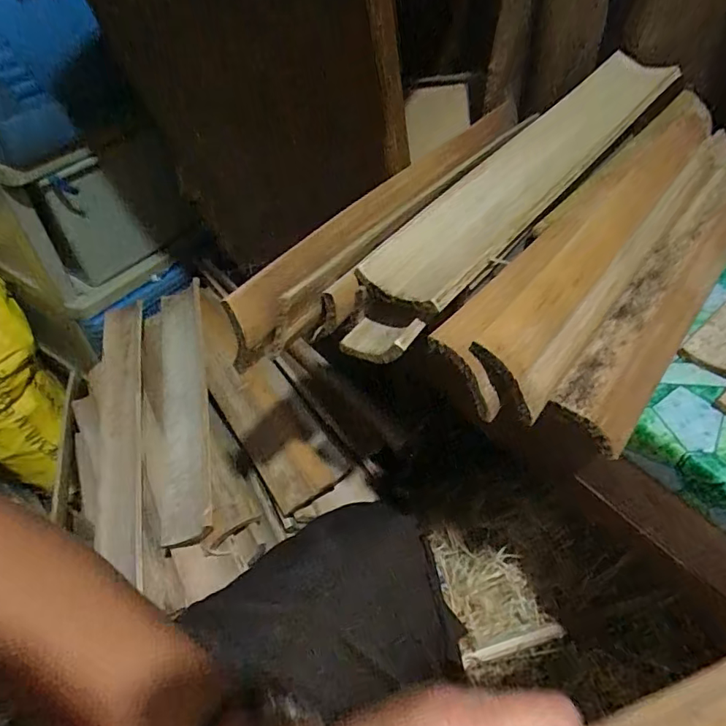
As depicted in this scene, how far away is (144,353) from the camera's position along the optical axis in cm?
78.6

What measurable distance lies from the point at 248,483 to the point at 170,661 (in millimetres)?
380

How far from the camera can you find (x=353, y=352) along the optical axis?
386 mm

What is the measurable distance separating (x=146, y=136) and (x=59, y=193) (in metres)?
0.155

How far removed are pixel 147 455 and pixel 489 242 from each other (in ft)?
1.645

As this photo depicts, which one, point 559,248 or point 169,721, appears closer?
point 169,721

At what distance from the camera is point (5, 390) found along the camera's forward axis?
2.623ft

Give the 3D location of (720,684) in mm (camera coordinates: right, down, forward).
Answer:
(108, 97, 158)

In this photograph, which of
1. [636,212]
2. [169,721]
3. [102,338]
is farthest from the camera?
[102,338]

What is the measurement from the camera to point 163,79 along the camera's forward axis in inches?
17.93

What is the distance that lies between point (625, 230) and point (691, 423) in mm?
155

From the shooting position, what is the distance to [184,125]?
0.545 m

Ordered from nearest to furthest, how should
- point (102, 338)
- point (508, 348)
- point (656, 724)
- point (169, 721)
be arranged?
point (656, 724) < point (169, 721) < point (508, 348) < point (102, 338)

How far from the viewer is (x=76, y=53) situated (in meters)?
0.562

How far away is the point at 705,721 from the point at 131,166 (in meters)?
0.791

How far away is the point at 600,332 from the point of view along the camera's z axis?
0.381 m

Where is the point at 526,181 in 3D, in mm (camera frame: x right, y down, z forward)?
(141, -156, 442)

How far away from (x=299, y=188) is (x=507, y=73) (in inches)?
11.71

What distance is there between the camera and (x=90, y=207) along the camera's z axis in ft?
2.332

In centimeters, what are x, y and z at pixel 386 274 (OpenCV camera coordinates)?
(1.7, -6.5, 37.5)

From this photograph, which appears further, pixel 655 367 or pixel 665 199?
pixel 665 199

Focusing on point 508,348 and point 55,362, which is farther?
point 55,362

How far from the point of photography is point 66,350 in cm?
96.1
